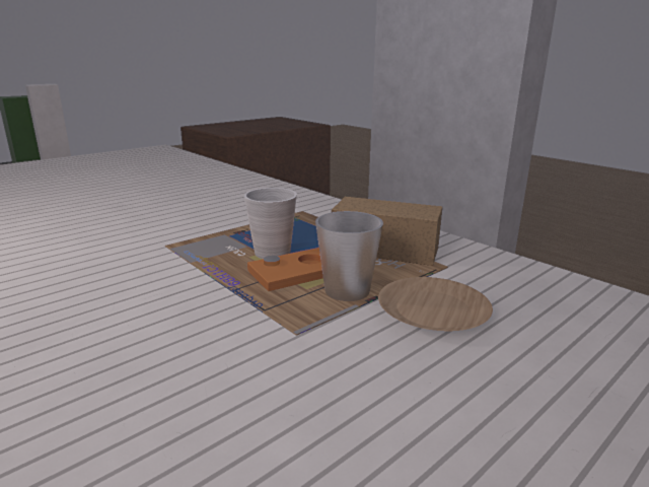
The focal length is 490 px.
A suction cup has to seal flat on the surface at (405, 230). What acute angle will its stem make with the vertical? approximately 90 degrees
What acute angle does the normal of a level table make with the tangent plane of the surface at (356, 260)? approximately 8 degrees
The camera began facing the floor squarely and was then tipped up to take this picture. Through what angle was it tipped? approximately 68 degrees
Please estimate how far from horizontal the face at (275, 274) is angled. approximately 1 degree
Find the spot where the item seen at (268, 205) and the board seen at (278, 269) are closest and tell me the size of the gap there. approximately 15 millimeters
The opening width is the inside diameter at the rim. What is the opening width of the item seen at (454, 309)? approximately 133 millimeters
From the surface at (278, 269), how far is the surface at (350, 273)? approximately 122 millimeters
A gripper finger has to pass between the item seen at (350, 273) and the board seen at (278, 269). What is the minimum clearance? approximately 16 millimeters
